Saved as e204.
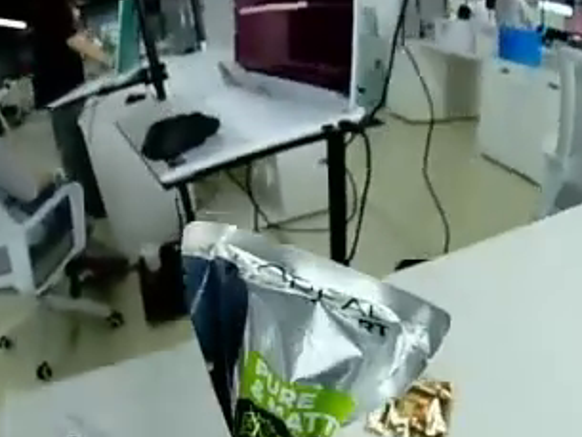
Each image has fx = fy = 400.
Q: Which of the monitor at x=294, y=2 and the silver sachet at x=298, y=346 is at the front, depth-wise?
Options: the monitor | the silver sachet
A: the silver sachet
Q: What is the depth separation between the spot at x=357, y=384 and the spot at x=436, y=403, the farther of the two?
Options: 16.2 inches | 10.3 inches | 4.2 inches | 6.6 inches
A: 6.6 inches
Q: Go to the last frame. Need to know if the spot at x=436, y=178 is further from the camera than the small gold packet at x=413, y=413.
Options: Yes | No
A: Yes
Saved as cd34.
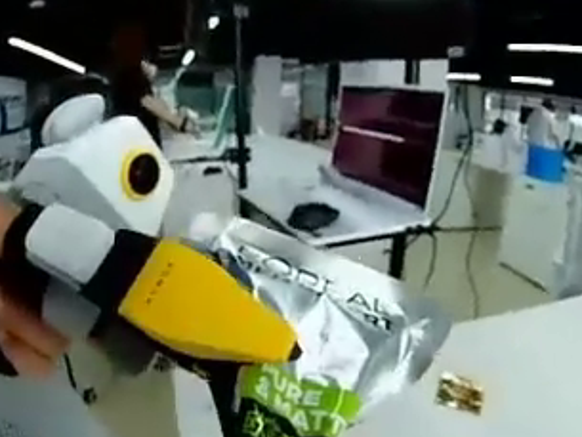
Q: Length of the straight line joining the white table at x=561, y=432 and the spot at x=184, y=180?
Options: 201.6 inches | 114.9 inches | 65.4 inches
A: 65.4 inches
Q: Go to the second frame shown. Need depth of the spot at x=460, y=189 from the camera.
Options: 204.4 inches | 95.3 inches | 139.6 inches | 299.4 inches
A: 139.6 inches
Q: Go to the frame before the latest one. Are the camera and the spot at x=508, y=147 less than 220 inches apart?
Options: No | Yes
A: Yes
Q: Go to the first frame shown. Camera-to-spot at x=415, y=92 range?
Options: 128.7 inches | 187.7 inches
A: 128.7 inches
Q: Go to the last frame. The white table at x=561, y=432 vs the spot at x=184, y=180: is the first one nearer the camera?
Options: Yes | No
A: Yes
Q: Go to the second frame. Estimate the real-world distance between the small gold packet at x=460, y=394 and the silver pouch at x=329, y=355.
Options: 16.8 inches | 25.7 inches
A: 16.8 inches
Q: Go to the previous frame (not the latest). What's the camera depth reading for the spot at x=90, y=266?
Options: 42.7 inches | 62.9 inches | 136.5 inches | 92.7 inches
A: 62.9 inches
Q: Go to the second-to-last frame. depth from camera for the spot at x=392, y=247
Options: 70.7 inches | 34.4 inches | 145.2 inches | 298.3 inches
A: 70.7 inches
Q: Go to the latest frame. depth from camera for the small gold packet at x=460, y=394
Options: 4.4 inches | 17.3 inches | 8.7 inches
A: 17.3 inches
